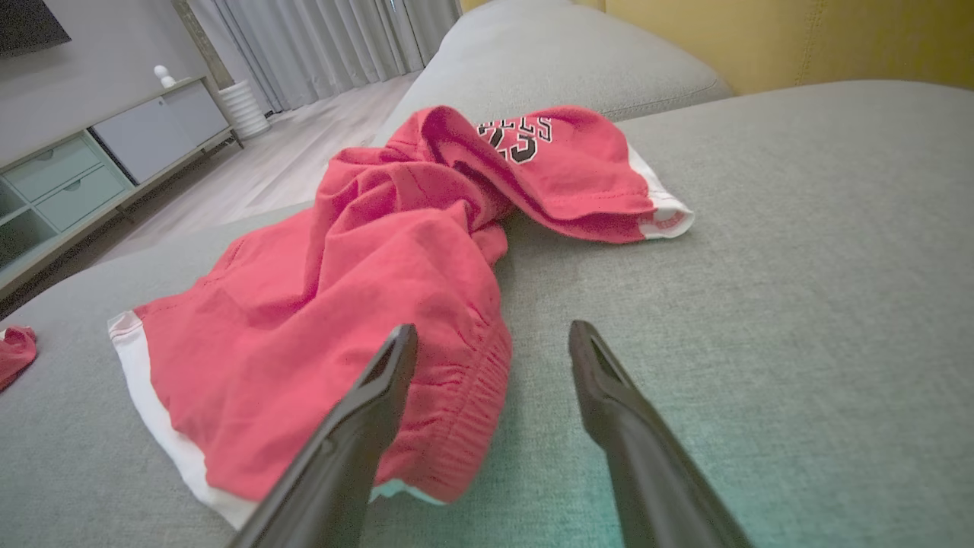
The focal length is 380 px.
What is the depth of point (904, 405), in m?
0.113
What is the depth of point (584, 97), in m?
0.498
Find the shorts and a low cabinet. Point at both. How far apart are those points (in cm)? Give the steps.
Shorts: at (342, 304), depth ≈ 12.8 cm
Low cabinet: at (92, 167), depth ≈ 166.7 cm
Offset in the image plane ≈ 191.1 cm
Depth offset = 166.7 - 12.8 = 153.9 cm
Straight-line distance = √(offset in the image plane² + depth offset²) = √(191.1² + 153.9²) = 245.4 cm
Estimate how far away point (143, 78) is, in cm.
227.9
